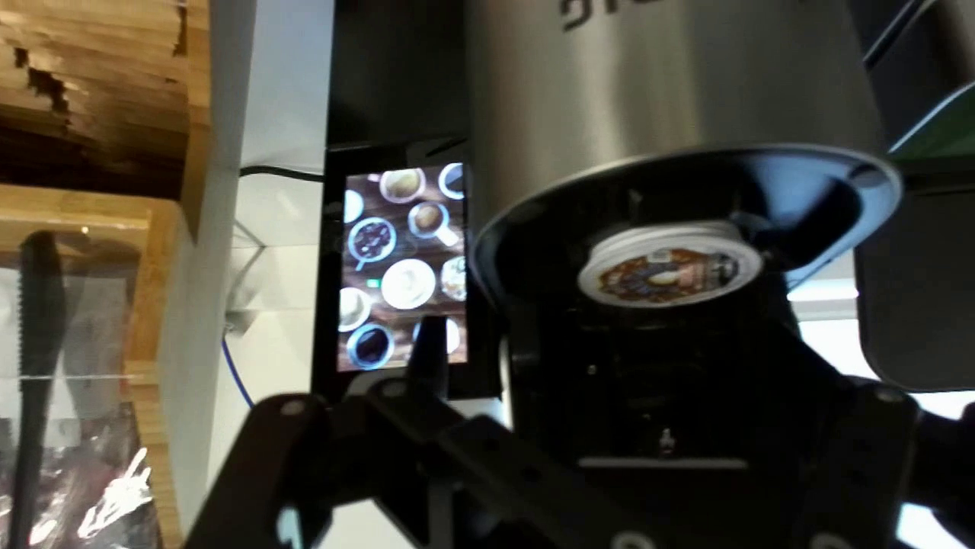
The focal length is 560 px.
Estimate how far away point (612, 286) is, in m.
0.174
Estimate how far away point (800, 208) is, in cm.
16.1
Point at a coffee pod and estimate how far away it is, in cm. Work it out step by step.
Position in the image: (665, 265)
Opposite edges: (578, 275), (760, 255)
Size in pixels = sqrt((760 - 578)**2 + (275 - 255)**2) = 183 px
Actual size ~ 5.0 cm
Depth = focal length * actual size / size in pixels = 560 * 5.0 / 183 = 15.3 cm
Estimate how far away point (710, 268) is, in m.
0.162
